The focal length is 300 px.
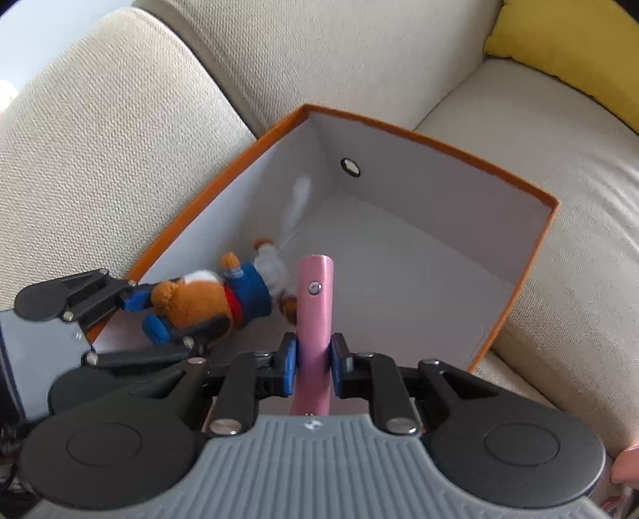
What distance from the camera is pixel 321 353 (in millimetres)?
120

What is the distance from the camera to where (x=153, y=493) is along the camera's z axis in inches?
1.41

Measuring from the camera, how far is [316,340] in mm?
121

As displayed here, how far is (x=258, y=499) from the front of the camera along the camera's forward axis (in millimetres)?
39

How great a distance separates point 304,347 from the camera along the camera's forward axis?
121 millimetres

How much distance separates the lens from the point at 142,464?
42mm

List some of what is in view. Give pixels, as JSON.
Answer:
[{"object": "beige sofa", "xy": [100, 140]}, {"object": "yellow cushion", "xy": [567, 52]}]

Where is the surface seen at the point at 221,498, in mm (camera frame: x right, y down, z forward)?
(-18, 39, 38)

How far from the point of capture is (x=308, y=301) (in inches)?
4.87

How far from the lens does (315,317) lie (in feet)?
0.401
